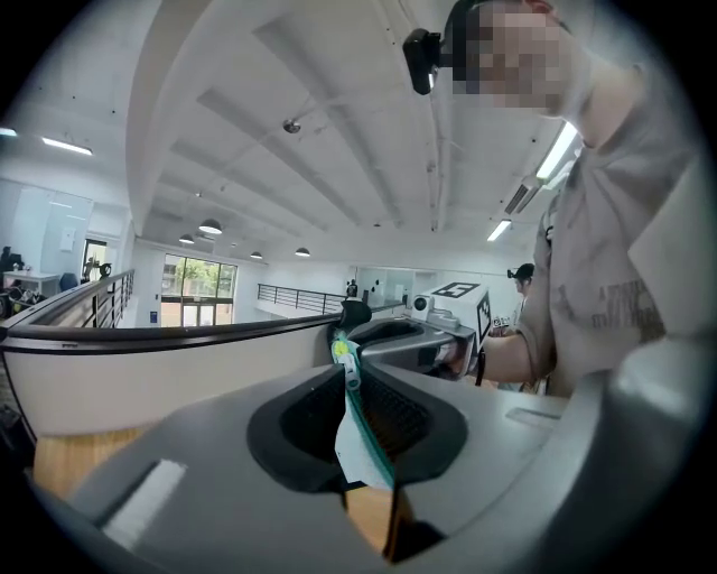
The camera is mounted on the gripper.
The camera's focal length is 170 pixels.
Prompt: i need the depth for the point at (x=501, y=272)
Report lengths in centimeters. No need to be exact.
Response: about 417 cm

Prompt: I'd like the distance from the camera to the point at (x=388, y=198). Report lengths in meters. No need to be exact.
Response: about 3.75 m

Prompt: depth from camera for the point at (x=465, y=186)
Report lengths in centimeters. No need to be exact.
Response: about 272 cm

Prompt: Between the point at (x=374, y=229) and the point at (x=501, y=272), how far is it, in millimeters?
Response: about 4389 mm

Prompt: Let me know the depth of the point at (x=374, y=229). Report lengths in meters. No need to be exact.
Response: about 5.88 m

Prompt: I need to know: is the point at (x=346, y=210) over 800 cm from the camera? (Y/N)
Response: N

